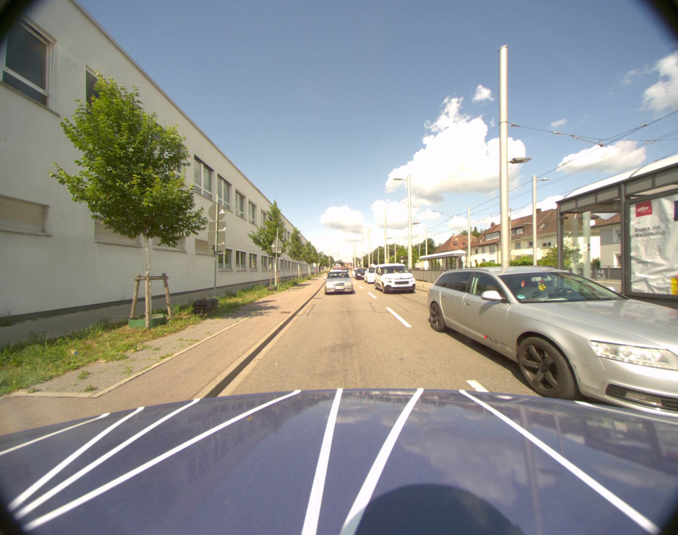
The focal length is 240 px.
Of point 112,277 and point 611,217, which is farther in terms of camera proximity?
point 112,277

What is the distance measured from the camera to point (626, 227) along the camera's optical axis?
4.64 m

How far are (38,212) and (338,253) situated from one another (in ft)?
189

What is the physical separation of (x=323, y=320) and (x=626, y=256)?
7.16 meters

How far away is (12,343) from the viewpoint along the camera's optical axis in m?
5.02

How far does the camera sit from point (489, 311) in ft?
12.4

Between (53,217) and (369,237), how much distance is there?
39.1 meters

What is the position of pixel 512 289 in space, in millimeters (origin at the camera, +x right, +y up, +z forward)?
(3197, -365, 4429)

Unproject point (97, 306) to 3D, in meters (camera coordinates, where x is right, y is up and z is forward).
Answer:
(-8.42, -1.27, 8.24)

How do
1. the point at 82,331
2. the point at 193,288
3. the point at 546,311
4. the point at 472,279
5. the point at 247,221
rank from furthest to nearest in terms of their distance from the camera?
1. the point at 247,221
2. the point at 193,288
3. the point at 82,331
4. the point at 472,279
5. the point at 546,311

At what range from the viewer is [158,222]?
5325 millimetres

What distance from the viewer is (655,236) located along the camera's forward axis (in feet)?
13.8

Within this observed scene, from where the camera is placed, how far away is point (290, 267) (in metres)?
43.2

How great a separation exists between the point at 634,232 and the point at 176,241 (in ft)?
32.0

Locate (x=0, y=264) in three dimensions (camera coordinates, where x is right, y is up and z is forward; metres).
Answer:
(-8.40, 0.14, 5.88)

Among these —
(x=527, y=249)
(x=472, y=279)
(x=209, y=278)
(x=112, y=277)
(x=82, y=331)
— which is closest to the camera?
(x=472, y=279)

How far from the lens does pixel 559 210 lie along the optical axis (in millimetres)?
5985

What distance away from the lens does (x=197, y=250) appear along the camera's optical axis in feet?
46.7

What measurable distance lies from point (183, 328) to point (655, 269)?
9798mm

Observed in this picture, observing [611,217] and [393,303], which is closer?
[611,217]

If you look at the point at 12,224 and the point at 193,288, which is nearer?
the point at 12,224

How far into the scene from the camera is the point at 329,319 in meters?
7.88

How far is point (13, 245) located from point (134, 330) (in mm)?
4289
